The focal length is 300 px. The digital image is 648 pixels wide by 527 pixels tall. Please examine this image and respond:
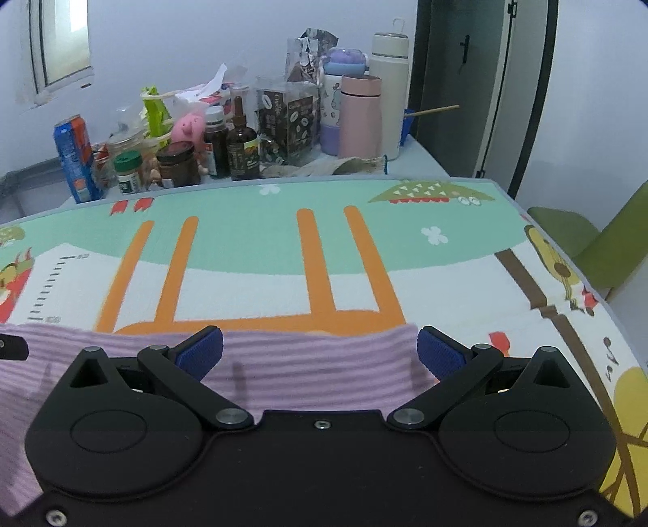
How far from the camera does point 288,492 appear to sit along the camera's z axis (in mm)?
35

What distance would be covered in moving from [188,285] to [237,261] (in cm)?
5.9

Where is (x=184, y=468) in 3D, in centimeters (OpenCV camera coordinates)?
(-2.3, 3.6, 3.7)

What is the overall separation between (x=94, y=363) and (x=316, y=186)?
1.318ft

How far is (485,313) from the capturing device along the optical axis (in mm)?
260

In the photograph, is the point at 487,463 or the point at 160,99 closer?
the point at 487,463

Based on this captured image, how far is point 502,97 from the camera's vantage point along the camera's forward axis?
4.218 ft

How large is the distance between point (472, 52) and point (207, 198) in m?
2.029

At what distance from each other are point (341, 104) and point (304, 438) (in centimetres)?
49.1

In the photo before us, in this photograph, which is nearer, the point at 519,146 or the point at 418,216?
the point at 418,216

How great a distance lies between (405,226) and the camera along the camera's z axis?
0.373 metres

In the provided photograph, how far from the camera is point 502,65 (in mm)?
1178

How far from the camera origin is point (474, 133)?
1632 mm

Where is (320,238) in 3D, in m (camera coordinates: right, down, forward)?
(-0.001, -0.017, 0.351)

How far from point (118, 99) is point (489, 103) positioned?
1877 millimetres

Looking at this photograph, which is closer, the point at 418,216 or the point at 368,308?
the point at 368,308

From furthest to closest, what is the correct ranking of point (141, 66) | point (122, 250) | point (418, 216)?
point (141, 66) → point (418, 216) → point (122, 250)

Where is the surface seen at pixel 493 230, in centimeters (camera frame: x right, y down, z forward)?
(24.0, -3.1, 37.3)

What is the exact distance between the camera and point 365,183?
452 mm

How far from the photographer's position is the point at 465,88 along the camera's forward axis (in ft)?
5.528

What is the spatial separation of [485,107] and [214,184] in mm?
1684

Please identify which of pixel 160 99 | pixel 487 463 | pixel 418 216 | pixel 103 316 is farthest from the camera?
pixel 160 99

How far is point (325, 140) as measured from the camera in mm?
528
